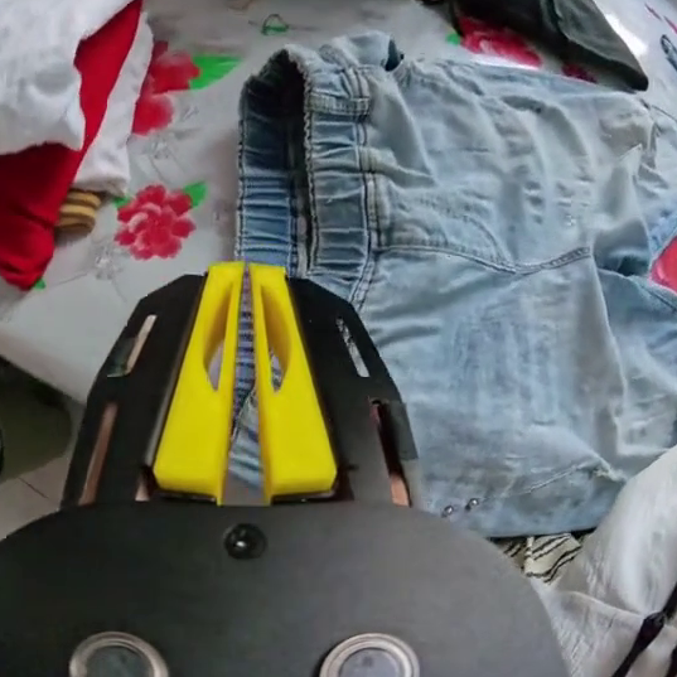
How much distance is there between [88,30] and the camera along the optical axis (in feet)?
0.426

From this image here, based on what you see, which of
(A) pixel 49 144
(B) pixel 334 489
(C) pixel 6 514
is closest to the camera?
(B) pixel 334 489

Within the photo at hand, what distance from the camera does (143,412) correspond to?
0.068 metres

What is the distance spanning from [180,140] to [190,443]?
0.959 feet

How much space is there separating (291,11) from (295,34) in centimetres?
5.0

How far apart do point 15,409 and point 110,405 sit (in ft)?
2.914

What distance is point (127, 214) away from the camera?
0.242 metres

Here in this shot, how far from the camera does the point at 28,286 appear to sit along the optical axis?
0.684 feet

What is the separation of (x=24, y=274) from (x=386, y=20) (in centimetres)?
47.3

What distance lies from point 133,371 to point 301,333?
4.4 centimetres

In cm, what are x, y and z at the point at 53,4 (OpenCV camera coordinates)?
(-18.1, -22.0, 11.0)

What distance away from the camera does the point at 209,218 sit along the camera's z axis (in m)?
0.253

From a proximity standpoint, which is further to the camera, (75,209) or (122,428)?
(75,209)

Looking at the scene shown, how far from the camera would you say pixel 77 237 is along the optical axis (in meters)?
0.230

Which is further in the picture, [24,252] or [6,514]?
[6,514]

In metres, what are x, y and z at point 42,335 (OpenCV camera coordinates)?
(-0.232, 0.009, 0.218)

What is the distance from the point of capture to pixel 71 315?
0.222m

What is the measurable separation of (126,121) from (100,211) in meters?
0.087

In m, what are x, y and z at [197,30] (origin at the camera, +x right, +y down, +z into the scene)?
(-0.142, -0.341, 0.274)

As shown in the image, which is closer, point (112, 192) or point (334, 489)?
point (334, 489)

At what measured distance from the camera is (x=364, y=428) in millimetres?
78

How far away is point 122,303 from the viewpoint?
22.9cm

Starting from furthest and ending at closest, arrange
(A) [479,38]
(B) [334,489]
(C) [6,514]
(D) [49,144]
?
(C) [6,514] → (A) [479,38] → (D) [49,144] → (B) [334,489]
